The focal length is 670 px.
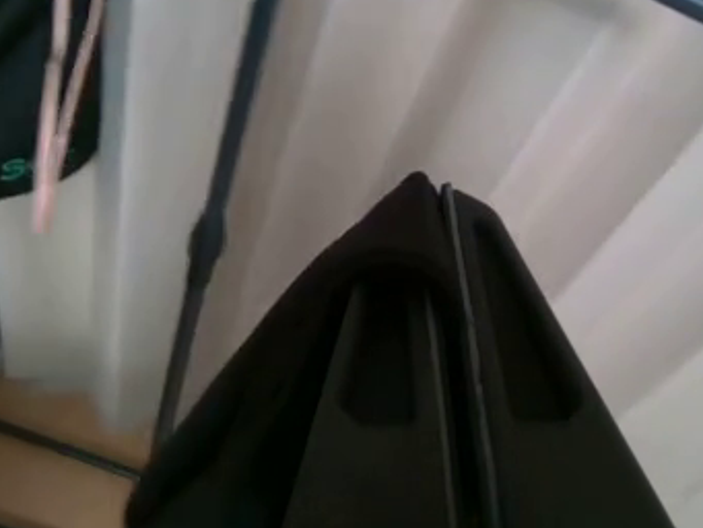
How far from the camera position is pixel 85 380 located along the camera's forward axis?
1387mm

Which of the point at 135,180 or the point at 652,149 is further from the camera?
the point at 135,180

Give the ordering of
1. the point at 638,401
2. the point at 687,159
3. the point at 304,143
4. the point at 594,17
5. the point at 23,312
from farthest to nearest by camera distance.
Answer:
the point at 23,312, the point at 638,401, the point at 304,143, the point at 687,159, the point at 594,17

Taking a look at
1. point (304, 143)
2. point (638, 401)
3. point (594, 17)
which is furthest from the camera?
point (638, 401)

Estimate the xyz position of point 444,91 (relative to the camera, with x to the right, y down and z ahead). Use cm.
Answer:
(10.4, -19.0, 73.4)

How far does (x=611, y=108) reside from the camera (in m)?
0.670

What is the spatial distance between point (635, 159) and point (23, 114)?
2.192 feet

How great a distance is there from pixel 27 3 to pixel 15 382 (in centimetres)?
92.6

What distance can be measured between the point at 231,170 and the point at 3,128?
33.4 centimetres

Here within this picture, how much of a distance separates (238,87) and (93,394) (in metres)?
1.030

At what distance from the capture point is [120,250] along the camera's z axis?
0.961 m

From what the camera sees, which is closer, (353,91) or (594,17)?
(594,17)

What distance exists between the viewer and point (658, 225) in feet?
2.419

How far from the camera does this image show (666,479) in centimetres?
106.1

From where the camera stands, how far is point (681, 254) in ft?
2.493

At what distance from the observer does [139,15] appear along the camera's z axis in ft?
2.254

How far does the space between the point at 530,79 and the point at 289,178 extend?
30.7 cm

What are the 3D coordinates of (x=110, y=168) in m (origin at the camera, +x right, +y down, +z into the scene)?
(-0.310, -0.124, 0.877)

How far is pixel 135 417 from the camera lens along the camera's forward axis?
1.371m

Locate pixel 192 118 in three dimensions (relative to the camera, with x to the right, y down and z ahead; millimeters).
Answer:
(-191, -177, 819)

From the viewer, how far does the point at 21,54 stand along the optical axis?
0.689 meters

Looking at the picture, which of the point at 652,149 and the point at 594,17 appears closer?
the point at 594,17

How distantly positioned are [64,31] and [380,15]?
323 mm
